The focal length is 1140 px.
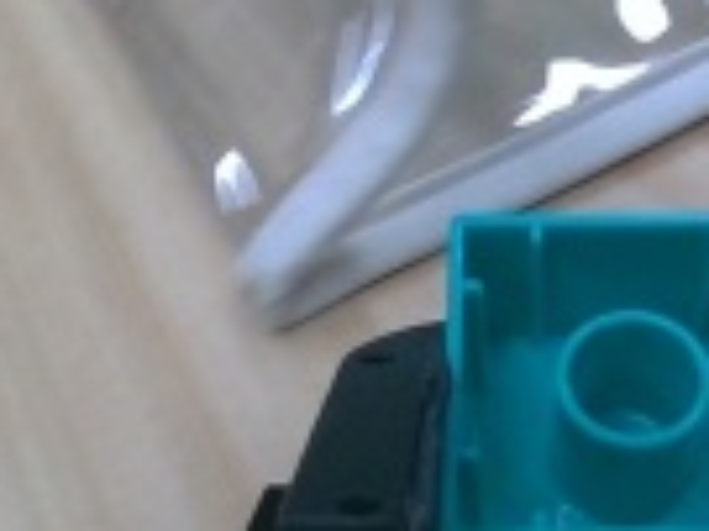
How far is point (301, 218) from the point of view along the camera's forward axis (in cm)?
14.9

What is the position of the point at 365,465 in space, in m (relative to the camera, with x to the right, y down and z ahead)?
(0.001, 0.013, 0.075)

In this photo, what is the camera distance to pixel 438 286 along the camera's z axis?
0.159 meters

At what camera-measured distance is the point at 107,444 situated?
14.8cm

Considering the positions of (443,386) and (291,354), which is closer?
(443,386)

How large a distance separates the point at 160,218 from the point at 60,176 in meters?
0.018

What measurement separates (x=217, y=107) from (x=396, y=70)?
51mm

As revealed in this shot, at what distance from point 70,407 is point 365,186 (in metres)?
0.047

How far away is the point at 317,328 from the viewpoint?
155 millimetres

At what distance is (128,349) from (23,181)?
35 millimetres

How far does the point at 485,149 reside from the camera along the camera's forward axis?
0.564 feet

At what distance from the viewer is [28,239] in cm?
16.9

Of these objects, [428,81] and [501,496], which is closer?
[501,496]

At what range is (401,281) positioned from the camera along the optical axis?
0.159 m

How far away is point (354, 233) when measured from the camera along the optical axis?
0.161 m

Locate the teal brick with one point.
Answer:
(632,423)

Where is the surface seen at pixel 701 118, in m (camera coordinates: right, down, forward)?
(0.054, -0.023, 0.172)

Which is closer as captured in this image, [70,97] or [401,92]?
[401,92]
